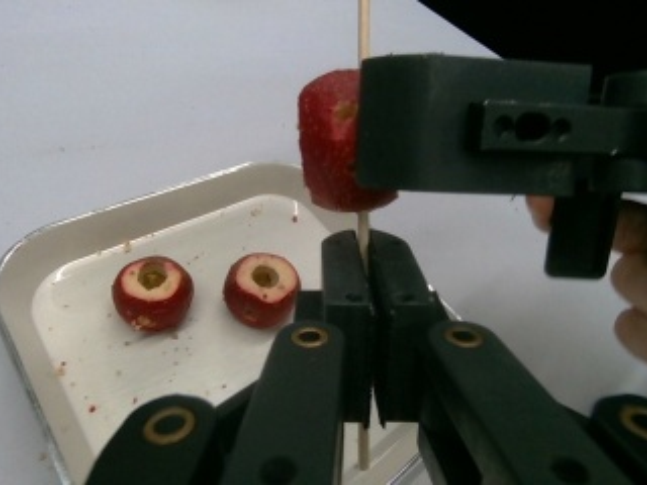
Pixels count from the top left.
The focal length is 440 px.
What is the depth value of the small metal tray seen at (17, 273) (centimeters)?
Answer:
16.0 centimeters
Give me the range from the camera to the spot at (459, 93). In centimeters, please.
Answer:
7.5 centimeters
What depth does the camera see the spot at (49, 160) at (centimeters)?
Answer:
21.7 centimeters
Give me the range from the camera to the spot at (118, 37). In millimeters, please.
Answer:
307 millimeters
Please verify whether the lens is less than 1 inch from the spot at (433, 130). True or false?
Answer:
false
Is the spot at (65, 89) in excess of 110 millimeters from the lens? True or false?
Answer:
true
